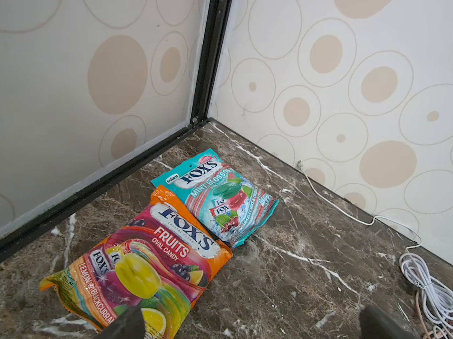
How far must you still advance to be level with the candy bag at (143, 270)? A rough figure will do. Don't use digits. Eleven centimetres.
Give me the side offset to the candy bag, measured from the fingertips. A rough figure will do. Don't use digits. Eleven centimetres to the left.
